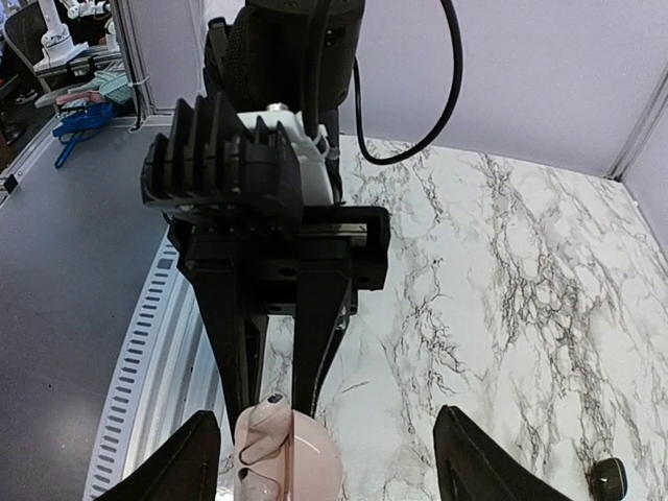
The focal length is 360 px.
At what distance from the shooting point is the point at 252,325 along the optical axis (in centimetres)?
16.3

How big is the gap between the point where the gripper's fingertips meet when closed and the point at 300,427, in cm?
2.1

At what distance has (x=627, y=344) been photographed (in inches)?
13.90

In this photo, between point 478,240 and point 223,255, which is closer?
point 223,255

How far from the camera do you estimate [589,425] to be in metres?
0.293

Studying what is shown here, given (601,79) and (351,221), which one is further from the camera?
(601,79)

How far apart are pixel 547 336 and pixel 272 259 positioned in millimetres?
375

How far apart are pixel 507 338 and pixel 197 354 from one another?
33.6cm

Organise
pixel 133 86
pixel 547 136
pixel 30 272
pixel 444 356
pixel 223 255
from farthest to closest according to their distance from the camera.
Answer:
pixel 547 136, pixel 133 86, pixel 30 272, pixel 444 356, pixel 223 255

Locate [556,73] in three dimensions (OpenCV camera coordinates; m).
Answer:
(0.418, -0.316, 0.505)

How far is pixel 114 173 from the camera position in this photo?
20.06 inches

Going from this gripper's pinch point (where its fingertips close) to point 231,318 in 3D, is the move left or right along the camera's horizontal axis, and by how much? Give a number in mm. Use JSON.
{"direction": "left", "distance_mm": 39}

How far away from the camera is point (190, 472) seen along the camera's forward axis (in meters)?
0.071

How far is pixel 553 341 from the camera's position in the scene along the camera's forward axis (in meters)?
0.360

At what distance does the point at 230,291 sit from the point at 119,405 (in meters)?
0.269

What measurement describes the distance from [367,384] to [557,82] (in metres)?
0.613

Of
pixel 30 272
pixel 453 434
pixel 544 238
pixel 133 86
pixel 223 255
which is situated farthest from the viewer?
pixel 133 86

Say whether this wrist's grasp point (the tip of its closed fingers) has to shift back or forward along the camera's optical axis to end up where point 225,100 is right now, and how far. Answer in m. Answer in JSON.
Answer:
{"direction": "back", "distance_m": 0.019}

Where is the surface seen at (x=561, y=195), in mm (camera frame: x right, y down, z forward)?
(408, -91, 528)

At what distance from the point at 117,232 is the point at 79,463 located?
0.979 feet

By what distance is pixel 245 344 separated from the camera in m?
0.146

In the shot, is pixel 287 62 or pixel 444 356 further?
pixel 444 356

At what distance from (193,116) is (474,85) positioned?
24.33 inches

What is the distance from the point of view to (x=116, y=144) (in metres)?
0.560

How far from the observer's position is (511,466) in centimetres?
6.0

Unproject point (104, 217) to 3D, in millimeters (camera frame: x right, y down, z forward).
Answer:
(-317, -44, 450)

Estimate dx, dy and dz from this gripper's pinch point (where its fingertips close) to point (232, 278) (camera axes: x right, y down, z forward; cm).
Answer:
(-3.8, -4.0, 4.7)
